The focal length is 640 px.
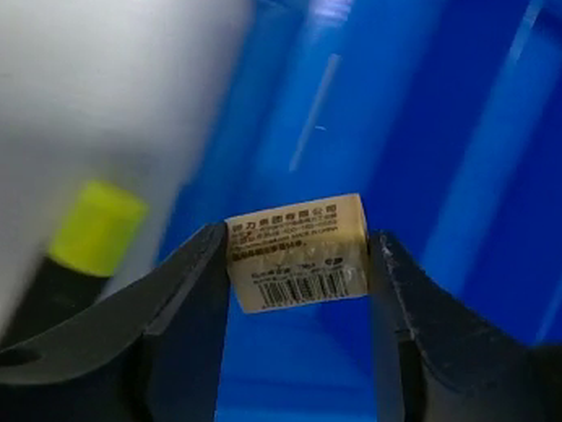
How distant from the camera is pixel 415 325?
3.48 inches

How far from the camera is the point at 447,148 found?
25.3 centimetres

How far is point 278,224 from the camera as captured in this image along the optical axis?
14.5cm

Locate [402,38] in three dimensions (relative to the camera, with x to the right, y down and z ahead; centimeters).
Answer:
(5.4, -7.7, 27.6)

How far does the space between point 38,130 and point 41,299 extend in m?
0.065

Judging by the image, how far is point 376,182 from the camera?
0.960 ft

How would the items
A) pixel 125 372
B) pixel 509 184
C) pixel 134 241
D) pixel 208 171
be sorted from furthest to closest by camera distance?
pixel 509 184 > pixel 134 241 > pixel 208 171 > pixel 125 372

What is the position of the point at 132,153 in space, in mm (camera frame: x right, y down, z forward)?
(-59, -23, 258)

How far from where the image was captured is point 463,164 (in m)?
0.245

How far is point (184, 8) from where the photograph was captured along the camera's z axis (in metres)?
0.244

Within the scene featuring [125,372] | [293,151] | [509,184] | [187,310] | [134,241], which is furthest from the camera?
[509,184]

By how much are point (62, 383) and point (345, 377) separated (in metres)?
0.214

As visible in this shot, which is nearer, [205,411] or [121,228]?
[205,411]

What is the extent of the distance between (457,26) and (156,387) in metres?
0.220

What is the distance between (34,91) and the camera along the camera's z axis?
23.7 cm

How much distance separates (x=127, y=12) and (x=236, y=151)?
75 millimetres

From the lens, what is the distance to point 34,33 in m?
0.229

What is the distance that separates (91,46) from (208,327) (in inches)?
6.00

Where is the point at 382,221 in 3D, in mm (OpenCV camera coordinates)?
(45, 4, 282)

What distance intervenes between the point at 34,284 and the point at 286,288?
0.469ft

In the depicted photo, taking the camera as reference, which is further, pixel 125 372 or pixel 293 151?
pixel 293 151

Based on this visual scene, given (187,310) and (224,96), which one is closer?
(187,310)

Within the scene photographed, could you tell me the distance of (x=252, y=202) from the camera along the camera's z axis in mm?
193
